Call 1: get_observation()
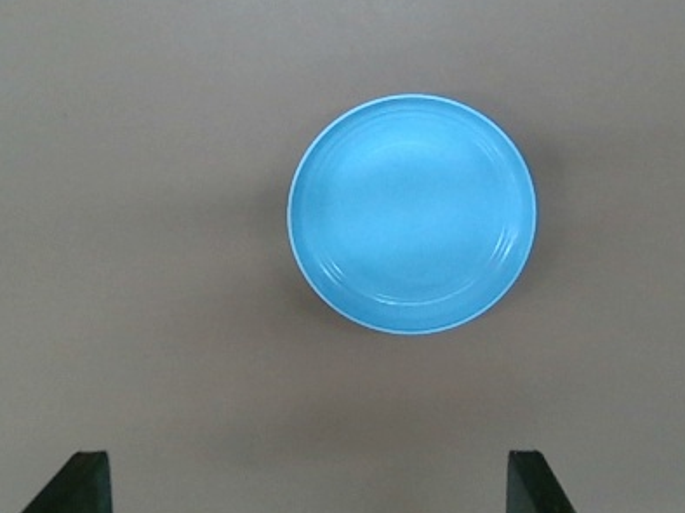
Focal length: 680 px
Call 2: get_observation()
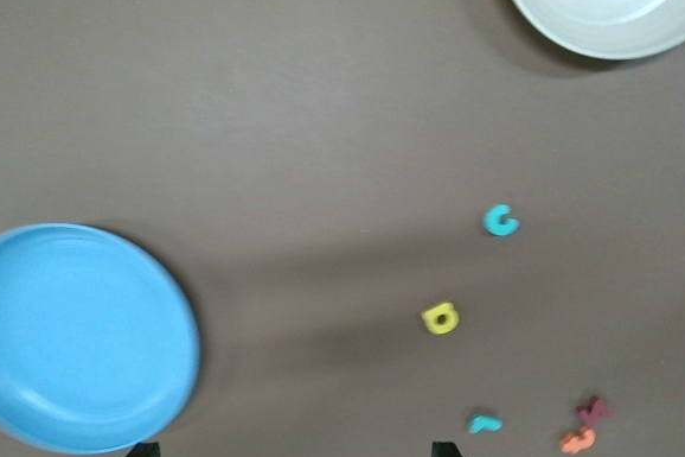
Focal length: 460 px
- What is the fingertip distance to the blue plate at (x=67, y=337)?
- 305 millimetres
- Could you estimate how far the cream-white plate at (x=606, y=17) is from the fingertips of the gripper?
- 384 millimetres
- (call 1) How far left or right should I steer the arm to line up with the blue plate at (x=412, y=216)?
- right by 59 millimetres
